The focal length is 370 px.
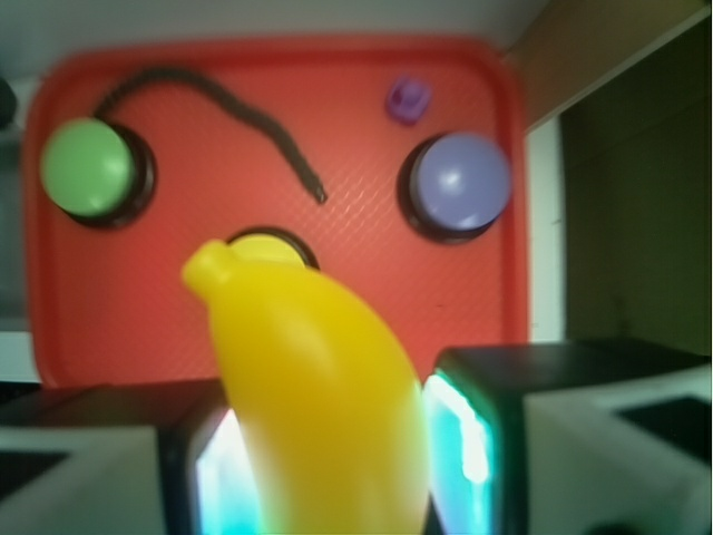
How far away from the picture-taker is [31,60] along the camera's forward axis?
276 mm

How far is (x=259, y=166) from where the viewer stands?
0.29 m

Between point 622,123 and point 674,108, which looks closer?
point 674,108

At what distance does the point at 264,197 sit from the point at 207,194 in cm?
4.6

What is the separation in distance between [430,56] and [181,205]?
23.8 centimetres

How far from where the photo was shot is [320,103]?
11.59 inches

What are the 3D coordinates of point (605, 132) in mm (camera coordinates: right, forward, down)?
(223, 289, -117)

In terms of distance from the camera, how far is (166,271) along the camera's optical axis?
291mm

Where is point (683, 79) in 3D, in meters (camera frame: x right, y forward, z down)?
(0.240, 0.222, -0.135)

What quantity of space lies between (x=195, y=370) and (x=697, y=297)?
14.87 inches

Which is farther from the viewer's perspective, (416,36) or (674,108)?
(416,36)

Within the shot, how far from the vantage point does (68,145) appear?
0.25 metres

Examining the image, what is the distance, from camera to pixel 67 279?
11.33 inches

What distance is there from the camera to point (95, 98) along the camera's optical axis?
28.7 centimetres

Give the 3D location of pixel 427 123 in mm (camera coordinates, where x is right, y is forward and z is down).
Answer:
(73, 298, -123)

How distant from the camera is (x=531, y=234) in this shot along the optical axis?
0.30m

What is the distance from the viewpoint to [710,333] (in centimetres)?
22.4

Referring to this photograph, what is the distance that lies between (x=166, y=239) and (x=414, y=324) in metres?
0.21

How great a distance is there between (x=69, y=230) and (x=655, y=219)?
0.46 metres

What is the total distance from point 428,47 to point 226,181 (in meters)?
0.20
